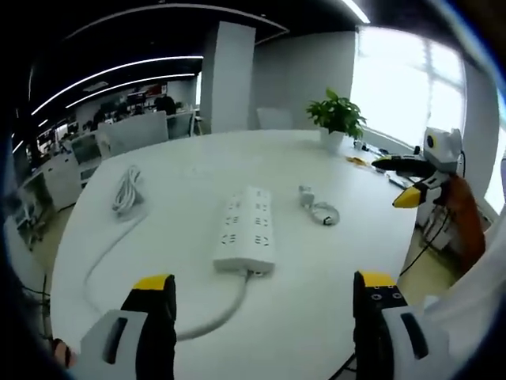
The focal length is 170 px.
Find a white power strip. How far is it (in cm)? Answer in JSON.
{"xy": [246, 231], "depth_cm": 26.7}
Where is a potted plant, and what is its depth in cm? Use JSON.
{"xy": [337, 117], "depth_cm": 75.2}
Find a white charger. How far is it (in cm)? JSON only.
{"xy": [306, 194], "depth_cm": 37.6}
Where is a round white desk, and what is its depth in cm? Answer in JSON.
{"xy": [332, 269], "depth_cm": 24.1}
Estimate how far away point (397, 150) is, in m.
1.44
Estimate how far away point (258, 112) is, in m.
1.34
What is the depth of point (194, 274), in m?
0.22
